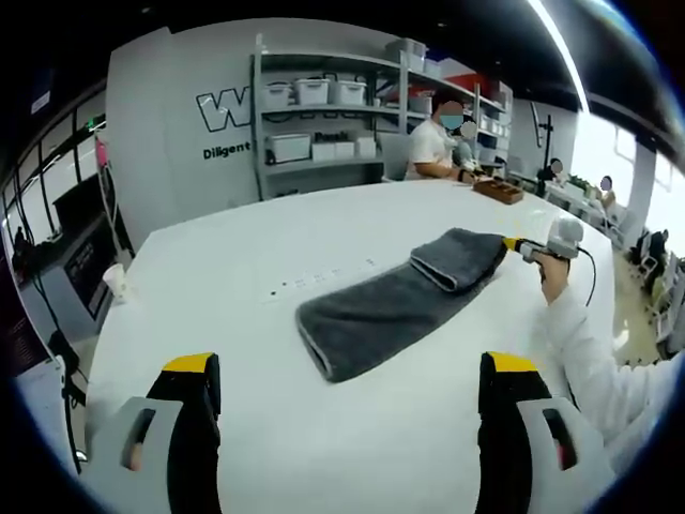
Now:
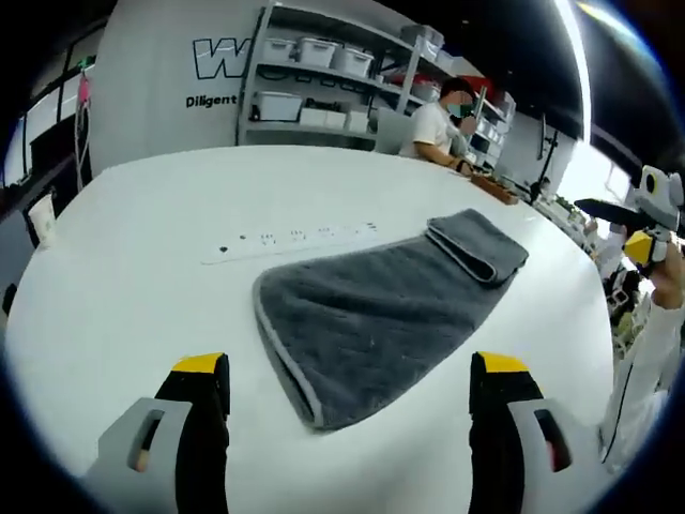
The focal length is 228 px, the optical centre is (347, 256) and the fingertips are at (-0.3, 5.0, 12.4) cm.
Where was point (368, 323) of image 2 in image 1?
[363, 327]
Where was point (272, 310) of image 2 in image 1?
[307, 325]
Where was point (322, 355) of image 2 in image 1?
[335, 345]
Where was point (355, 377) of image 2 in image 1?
[352, 354]
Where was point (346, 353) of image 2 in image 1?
[348, 343]
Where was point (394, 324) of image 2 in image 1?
[379, 326]
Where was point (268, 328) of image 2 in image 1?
[306, 335]
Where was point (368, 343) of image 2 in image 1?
[361, 337]
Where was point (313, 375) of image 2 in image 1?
[329, 354]
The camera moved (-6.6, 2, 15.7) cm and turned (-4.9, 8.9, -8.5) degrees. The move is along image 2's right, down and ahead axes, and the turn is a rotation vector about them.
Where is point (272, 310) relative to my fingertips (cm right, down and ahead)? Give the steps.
In image 1: (307, 325)
Lens distortion: too large to triangulate
Depth by eye: about 18.1 cm
Right of the camera: about -6.3 cm
Down from the camera: about 4.5 cm
From the fingertips = (right, down, depth) - fingertips = (-6.3, 4.5, 18.1) - (-0.3, 5.0, 12.4) = (-6.0, -0.5, 5.7) cm
Would the fingertips close on that exact spot? no
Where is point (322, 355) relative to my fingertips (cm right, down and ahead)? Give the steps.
In image 1: (335, 345)
Lens distortion: small
Without the rotation = (335, 345) rotated by (4.9, -8.9, 8.5) degrees = (288, 320)
Parallax in y = 320 - 355 = -35 px
Pixels from centre = 320 - 256 = 64 px
Depth = (focal length * move down - pixels from centre * move ahead) / parallax = (228 * 2 - 64 * 15.7) / (-35) = (456 - 1004.8) / (-35) = -548.8 / (-35) = 15.7 cm
Right of the camera: about -1.8 cm
Down from the camera: about 7.3 cm
From the fingertips = (right, down, depth) - fingertips = (-1.8, 7.3, 15.7) - (-0.3, 5.0, 12.4) = (-1.5, 2.3, 3.3) cm
Would the fingertips close on that exact spot? no
